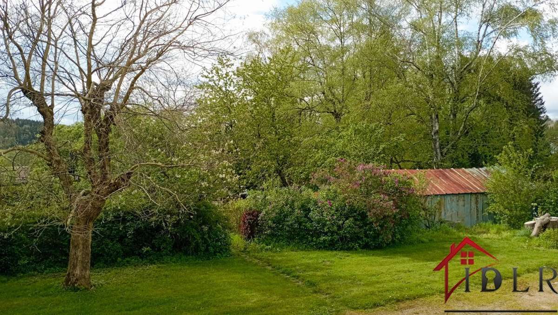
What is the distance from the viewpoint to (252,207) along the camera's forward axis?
1433 cm

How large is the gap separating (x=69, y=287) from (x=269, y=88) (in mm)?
10786

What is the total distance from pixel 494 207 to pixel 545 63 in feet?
36.3

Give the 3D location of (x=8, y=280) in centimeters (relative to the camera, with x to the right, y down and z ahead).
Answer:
(-604, 274, 998)

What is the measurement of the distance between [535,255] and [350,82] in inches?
585

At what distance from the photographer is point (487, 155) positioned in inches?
1030

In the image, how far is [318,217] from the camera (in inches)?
518

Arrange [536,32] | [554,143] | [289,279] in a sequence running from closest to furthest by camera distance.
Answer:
[289,279]
[536,32]
[554,143]

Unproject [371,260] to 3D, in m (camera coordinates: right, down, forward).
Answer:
(2.39, 2.66, 11.57)

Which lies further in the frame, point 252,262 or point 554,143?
point 554,143

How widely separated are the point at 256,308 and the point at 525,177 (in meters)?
12.6

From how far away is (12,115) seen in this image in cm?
709

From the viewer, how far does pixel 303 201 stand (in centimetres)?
1368

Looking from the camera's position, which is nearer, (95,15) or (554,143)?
(95,15)

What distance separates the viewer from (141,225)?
451 inches

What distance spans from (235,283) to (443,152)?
18.8 metres

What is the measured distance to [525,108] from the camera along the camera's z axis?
87.2 feet

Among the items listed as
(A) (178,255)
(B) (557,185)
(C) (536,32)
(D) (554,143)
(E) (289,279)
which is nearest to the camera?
(E) (289,279)

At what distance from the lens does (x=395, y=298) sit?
8.34 m

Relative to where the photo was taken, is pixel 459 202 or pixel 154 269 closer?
pixel 154 269

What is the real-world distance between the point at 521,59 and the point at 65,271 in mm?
23424

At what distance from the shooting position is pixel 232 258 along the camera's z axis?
1216 cm

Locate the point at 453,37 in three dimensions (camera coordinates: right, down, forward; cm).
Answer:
(960, -659, 2464)
